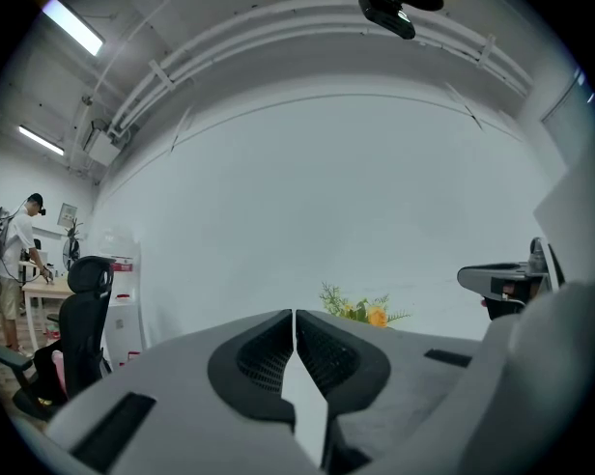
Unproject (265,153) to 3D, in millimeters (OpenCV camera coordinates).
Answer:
(-160, -418, 661)

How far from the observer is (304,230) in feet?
1.791

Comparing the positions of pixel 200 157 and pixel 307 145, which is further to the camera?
pixel 200 157

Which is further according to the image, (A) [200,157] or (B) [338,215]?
(A) [200,157]

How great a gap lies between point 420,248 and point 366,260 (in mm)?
213

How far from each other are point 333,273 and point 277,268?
20.8 centimetres

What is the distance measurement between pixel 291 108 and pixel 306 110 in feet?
0.345

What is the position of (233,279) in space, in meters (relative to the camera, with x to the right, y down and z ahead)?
(-0.274, 0.180, 0.579)

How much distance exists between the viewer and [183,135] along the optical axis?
0.942 m

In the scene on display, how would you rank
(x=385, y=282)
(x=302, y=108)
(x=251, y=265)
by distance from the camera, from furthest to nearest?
(x=302, y=108) > (x=251, y=265) > (x=385, y=282)

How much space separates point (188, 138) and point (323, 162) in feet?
3.823

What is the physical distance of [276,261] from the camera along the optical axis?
54.9 cm

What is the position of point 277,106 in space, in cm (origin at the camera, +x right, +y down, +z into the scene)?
(-12.0, -81.9, 72.5)

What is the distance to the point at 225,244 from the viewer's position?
0.617 meters

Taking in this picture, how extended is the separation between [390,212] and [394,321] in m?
0.390

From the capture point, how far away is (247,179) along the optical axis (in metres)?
0.654

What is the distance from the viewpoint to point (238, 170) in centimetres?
68.0

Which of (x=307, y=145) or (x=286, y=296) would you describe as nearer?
(x=286, y=296)

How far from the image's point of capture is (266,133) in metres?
0.691

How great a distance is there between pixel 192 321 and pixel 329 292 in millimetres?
708

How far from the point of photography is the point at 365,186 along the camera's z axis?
20.60 inches

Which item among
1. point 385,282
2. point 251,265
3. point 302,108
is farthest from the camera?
point 302,108

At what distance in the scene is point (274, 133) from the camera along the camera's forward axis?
0.676 meters
